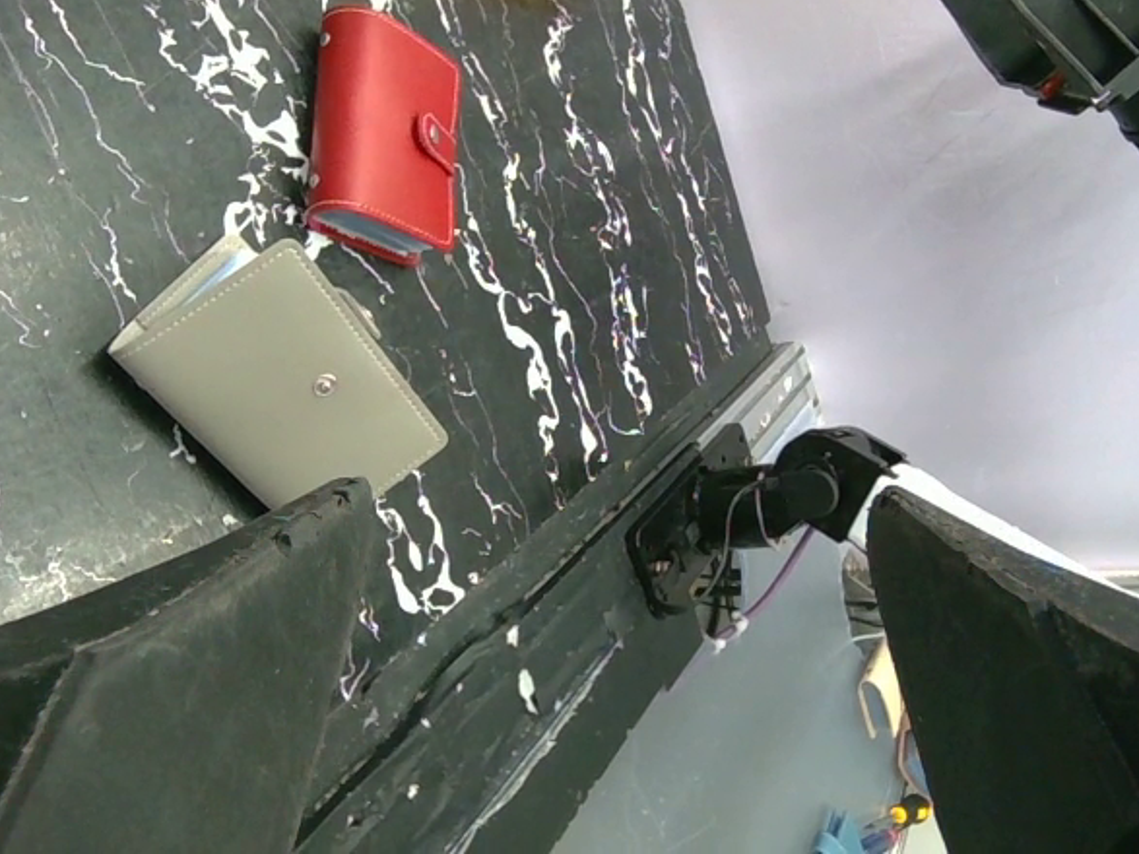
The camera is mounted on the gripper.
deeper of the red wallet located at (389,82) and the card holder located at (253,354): red wallet
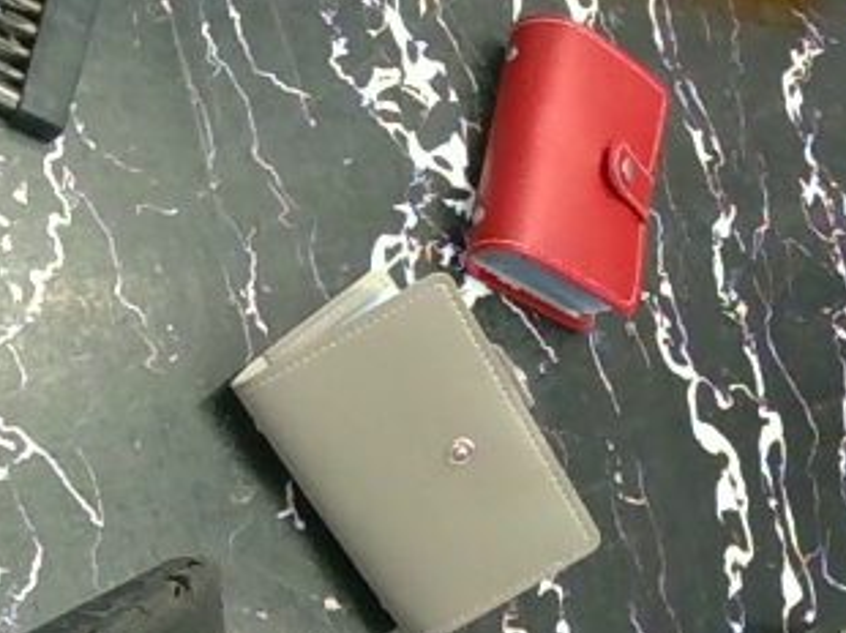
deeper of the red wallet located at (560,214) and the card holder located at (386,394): red wallet
